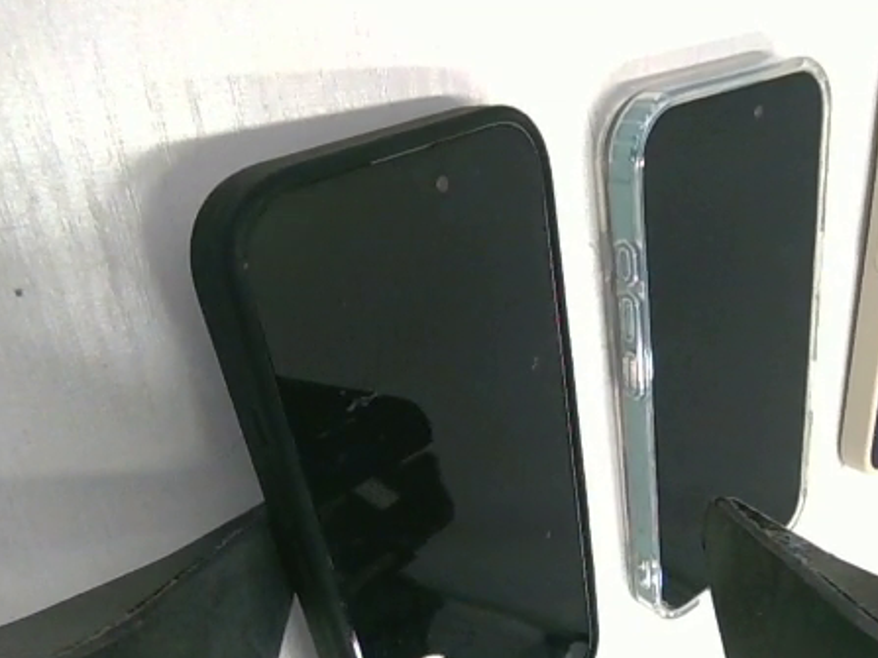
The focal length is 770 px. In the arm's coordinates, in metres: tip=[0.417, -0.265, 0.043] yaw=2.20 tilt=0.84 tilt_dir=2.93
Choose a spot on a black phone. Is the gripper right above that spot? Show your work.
Black phone: pixel (415, 472)
Spot straight below the gripper: (462, 492)
Error right in the image ≈ -0.011 m
Error up in the image ≈ 0.008 m
Image right, in the arm's axes = (cos(yaw), sin(yaw)) = (cos(2.20), sin(2.20)) = (-0.589, 0.808)
Image up, in the arm's axes = (-sin(yaw), cos(yaw)) = (-0.808, -0.589)
Move = error right × image right + error up × image up = -0.011 × (-0.589, 0.808) + 0.008 × (-0.808, -0.589) = (0.000, -0.014) m
Target = tip + move = (0.417, -0.265) + (0.000, -0.014) = (0.417, -0.279) m
Distance to move = √(0.000² + (-0.014)²) = 0.014 m
Lined up (within 0.02 m)? 0.014 < 0.02, so yes
